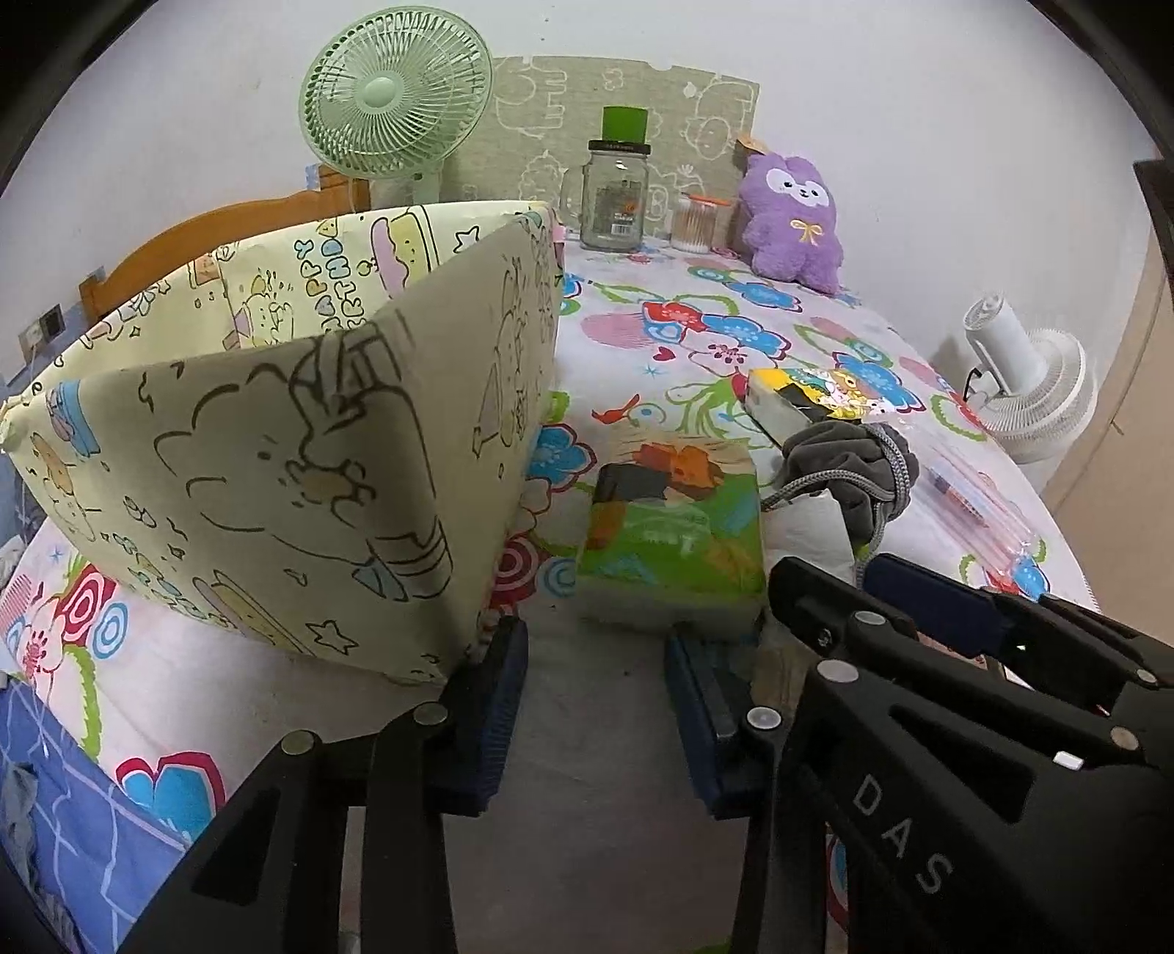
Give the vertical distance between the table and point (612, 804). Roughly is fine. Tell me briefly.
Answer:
Relative to the table, the height of point (612, 804) is 0 cm.
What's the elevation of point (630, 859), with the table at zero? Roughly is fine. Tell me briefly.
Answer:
Relative to the table, the height of point (630, 859) is 0 cm.
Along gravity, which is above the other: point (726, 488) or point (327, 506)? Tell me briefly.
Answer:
Of point (726, 488) and point (327, 506), point (327, 506) is higher.
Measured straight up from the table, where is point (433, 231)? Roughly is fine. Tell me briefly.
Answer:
Relative to the table, the height of point (433, 231) is 9 cm.
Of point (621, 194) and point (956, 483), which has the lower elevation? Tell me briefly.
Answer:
Of point (621, 194) and point (956, 483), point (956, 483) is lower.
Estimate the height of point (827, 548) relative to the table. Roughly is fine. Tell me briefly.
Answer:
Measured up from the table, point (827, 548) is at 2 cm.
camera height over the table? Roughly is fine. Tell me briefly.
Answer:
The lens's height over the table is 12 cm.
